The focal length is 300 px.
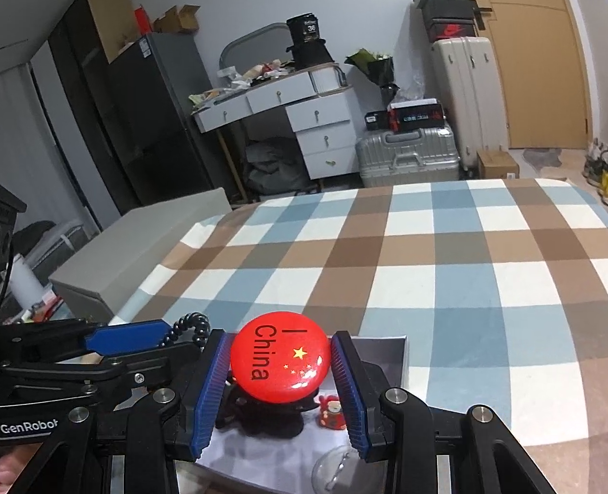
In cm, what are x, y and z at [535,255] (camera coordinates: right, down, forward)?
(24.9, 0.5, 24.6)

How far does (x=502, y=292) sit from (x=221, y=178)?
80.07 inches

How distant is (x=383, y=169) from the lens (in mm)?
1321

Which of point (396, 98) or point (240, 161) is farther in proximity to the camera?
point (240, 161)

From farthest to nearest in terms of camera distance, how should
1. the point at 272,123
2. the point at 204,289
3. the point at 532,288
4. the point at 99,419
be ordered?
the point at 272,123 > the point at 204,289 > the point at 532,288 > the point at 99,419

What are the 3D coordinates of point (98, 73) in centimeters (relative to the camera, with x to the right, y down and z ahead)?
(-164.7, -147.3, 169.8)

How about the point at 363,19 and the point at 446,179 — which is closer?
the point at 446,179

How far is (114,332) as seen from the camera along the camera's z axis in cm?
15.3

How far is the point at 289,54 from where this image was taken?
1675 mm

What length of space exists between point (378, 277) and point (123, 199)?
9.353 feet

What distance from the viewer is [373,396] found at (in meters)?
0.076

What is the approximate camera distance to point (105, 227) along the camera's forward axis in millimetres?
2751

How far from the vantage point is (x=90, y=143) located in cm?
215.9

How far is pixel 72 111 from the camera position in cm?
197.9

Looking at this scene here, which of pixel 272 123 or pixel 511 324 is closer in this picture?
pixel 511 324

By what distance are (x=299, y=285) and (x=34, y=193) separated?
3539 millimetres

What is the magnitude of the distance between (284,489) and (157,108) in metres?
2.151

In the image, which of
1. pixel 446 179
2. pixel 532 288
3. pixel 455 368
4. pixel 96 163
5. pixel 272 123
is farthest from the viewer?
pixel 96 163

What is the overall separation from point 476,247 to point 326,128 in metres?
1.412

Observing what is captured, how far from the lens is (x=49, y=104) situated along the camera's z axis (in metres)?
1.960

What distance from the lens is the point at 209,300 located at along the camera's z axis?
0.354 meters

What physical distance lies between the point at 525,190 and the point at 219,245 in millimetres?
505

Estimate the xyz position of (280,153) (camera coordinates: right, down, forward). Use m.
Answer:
(-0.149, -0.629, 1.916)
